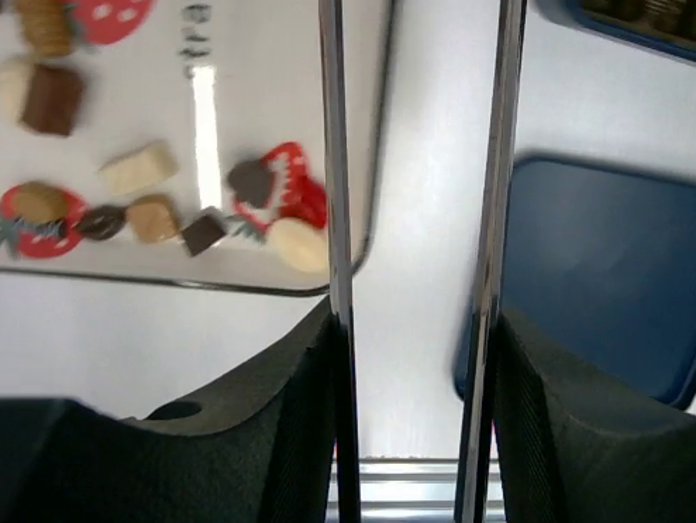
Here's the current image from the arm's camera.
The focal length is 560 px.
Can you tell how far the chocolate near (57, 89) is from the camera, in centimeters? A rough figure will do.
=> 28
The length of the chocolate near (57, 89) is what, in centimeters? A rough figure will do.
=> 3
